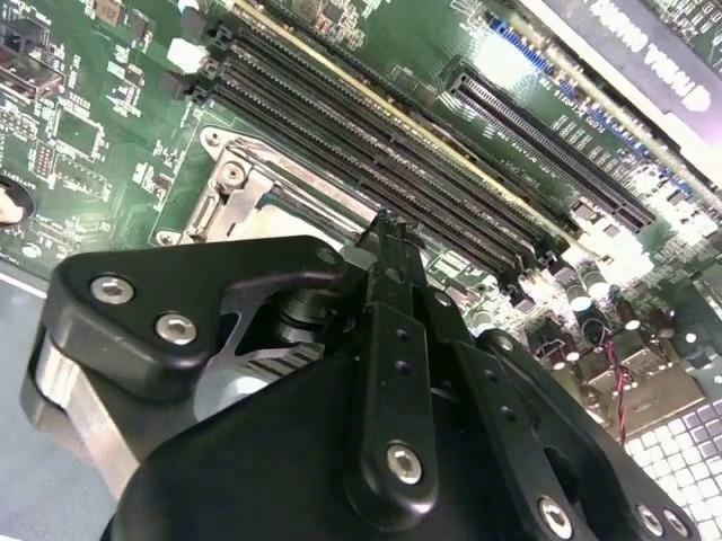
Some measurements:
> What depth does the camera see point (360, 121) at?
153 millimetres
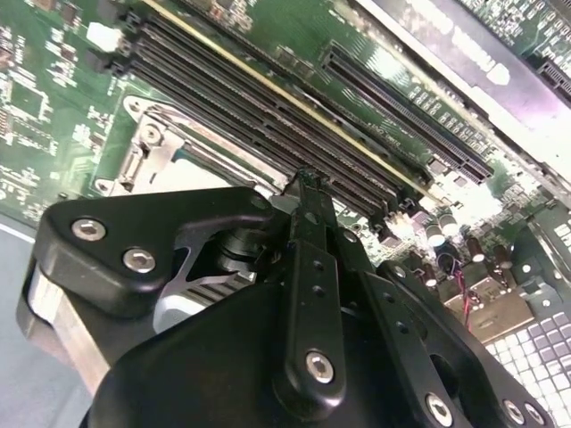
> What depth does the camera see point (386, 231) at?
170 millimetres
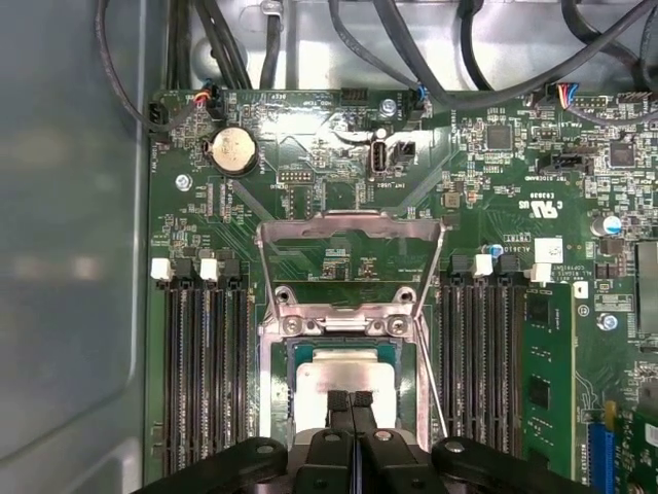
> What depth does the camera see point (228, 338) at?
183 millimetres
